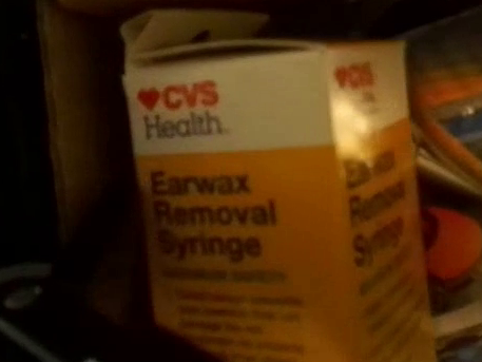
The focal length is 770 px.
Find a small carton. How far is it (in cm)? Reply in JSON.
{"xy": [269, 118], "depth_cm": 13.1}
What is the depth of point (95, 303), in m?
0.120
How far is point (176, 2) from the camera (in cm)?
14.8
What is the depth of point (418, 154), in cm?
16.0
